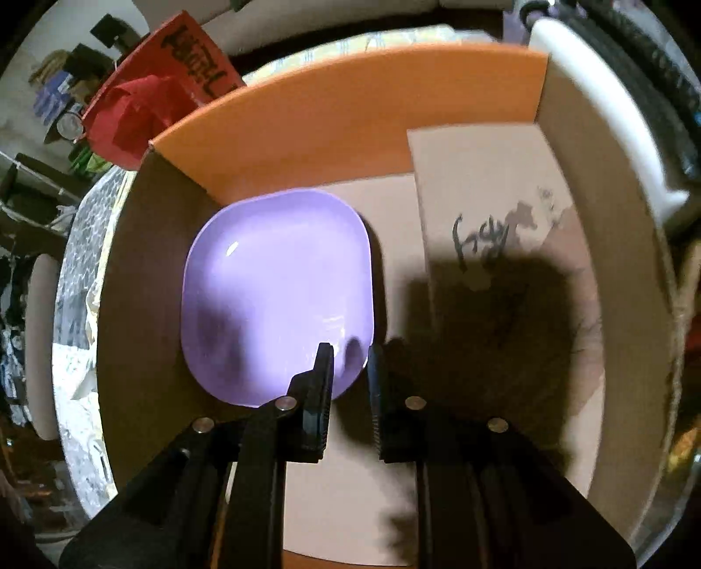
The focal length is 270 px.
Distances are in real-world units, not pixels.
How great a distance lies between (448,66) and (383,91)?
0.113 feet

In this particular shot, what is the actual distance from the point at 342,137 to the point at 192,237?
12.4cm

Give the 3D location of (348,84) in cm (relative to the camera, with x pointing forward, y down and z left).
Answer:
(10.3, -9.4, 0.0)

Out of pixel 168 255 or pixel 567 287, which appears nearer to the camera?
pixel 567 287

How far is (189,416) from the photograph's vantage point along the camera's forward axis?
14.6cm

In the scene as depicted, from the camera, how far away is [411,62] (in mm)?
89

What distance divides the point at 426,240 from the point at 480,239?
2.3 cm

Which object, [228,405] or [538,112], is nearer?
[538,112]

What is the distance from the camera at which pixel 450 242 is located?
0.10 meters

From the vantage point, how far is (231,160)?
15.0cm

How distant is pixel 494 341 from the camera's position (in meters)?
0.09

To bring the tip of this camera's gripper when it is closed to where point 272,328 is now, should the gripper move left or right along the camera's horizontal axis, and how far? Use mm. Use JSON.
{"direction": "left", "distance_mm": 49}

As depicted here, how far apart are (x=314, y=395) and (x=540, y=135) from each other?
0.16m

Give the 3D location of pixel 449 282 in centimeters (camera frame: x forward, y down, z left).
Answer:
(9.9, 0.0, -3.9)

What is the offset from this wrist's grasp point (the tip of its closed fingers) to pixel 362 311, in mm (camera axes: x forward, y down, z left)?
(17, -21, -6)

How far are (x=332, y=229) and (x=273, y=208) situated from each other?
0.147 ft

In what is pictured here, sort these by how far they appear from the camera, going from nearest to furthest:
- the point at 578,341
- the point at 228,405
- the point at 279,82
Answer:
1. the point at 578,341
2. the point at 279,82
3. the point at 228,405

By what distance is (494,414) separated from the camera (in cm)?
8.1

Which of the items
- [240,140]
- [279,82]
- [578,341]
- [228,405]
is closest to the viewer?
[578,341]

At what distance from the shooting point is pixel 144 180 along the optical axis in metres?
0.13

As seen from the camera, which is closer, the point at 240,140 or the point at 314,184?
the point at 240,140

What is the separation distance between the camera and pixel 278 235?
6.98 inches

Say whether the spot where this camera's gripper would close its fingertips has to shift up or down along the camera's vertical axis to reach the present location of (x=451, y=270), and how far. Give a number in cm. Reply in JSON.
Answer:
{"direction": "up", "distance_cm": 4.1}

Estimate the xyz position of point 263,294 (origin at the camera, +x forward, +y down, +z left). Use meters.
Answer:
(0.170, 0.007, 0.056)

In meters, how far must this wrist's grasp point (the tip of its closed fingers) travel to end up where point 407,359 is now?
0.03

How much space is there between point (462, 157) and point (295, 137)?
0.09 meters

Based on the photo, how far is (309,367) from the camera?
150 millimetres
